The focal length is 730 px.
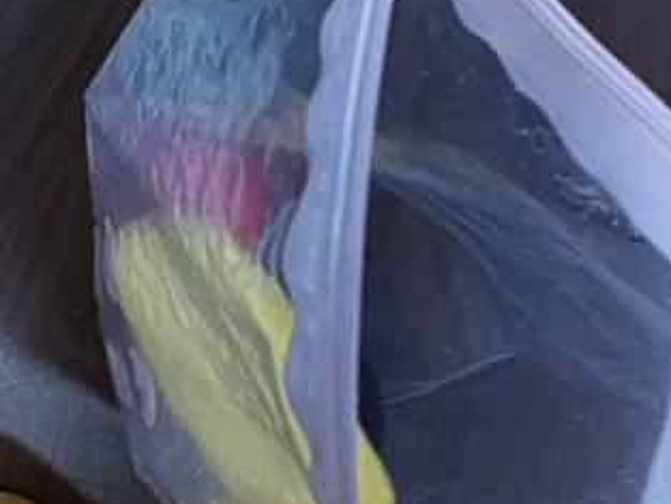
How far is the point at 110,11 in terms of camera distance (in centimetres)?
36.2

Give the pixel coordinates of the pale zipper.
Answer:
(339, 215)

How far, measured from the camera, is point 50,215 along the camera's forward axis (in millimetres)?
349

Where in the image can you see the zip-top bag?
(601, 344)

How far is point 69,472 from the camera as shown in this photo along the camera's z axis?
353mm

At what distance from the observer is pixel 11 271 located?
33.8 cm

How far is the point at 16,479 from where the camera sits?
0.337m

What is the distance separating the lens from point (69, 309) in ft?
1.162

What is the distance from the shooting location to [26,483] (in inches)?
13.41

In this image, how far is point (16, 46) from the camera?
336mm
